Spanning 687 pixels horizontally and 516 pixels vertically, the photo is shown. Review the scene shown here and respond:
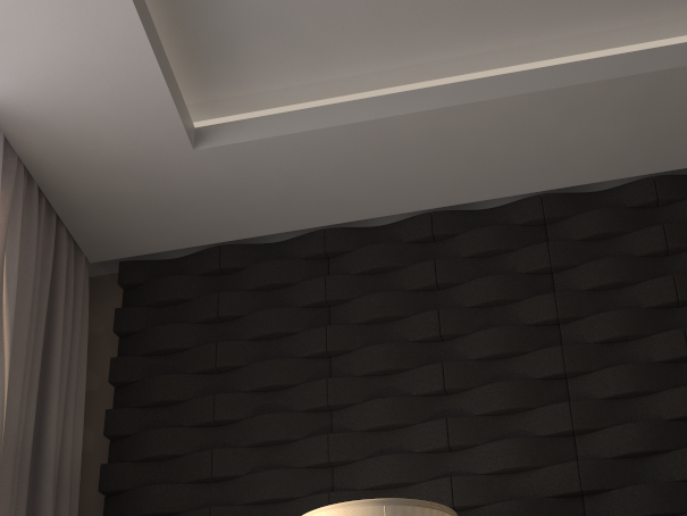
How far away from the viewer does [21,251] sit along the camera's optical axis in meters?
3.29

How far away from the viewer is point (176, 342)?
363 cm

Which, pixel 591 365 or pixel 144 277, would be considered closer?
pixel 591 365

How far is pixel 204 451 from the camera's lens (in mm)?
3385

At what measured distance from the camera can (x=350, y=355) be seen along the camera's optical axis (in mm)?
3443

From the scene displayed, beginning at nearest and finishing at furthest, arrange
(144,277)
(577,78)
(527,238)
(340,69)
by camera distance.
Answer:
1. (577,78)
2. (340,69)
3. (527,238)
4. (144,277)

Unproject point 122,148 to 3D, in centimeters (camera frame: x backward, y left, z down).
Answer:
(-330, 69, -34)

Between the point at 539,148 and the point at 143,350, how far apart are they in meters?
1.57

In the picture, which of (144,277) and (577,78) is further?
(144,277)

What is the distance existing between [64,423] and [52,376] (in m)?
0.20

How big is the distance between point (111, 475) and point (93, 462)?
0.17m

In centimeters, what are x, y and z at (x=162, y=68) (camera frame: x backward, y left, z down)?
(-301, 52, -54)

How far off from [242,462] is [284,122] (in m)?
1.12

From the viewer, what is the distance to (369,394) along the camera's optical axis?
3.35m

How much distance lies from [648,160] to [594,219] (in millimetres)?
274

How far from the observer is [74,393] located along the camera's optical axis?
354cm

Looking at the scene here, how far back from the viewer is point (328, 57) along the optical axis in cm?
320

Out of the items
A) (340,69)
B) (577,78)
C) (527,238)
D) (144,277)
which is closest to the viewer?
(577,78)

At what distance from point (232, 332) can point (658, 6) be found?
5.95 feet

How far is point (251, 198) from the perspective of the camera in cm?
354

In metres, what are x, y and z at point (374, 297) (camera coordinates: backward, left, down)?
(-3.50, -0.11, 0.14)

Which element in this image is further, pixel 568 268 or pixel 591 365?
pixel 568 268

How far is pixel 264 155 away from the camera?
10.9 ft
